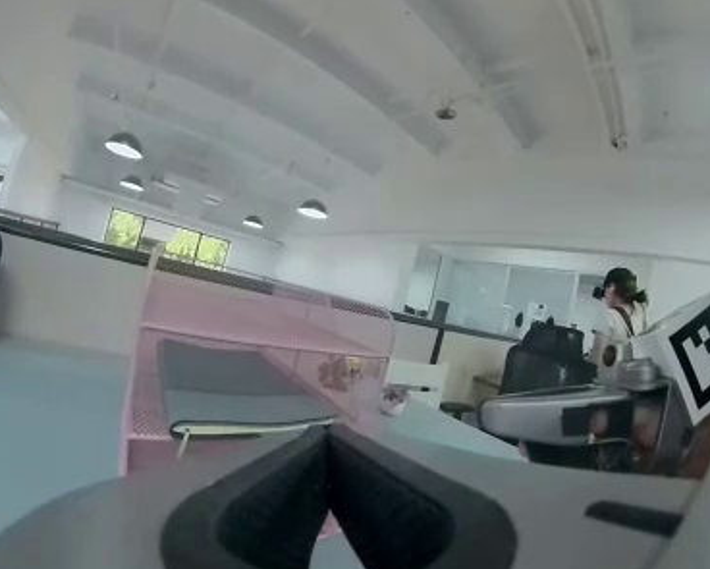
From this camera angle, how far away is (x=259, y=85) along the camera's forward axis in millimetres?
3317

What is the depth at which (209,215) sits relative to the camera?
5284 mm

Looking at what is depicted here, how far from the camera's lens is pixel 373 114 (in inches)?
144.42

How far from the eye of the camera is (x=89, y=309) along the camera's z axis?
504mm

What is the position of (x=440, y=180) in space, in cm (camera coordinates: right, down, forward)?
(137.1, -162.9, 438.8)

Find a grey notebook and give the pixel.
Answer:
[226, 386]

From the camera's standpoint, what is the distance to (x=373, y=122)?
3.823m

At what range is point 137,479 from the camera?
0.057 meters

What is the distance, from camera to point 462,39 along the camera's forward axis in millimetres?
2262

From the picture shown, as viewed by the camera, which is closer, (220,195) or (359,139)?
(359,139)

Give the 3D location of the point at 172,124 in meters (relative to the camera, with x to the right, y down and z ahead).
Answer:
(-2.819, -2.540, 3.683)

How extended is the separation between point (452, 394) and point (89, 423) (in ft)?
5.521

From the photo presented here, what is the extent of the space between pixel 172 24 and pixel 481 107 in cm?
376.4

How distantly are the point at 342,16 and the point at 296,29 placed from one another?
55.5cm

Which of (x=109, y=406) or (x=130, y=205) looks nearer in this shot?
(x=109, y=406)

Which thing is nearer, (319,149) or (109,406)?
(109,406)

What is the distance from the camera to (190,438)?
17.5cm

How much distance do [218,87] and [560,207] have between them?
15.499 ft
